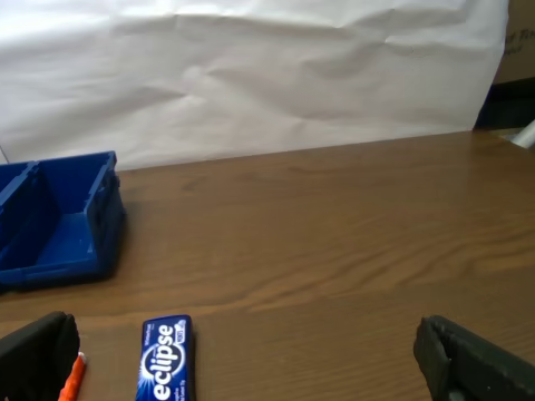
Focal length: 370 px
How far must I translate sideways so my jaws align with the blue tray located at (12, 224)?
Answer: Left by 24.7 cm.
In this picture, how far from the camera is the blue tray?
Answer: 37.0 cm.
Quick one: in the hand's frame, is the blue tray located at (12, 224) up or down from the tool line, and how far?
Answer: Down by 12.0 cm.
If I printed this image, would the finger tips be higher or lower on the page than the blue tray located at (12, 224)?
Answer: Lower.
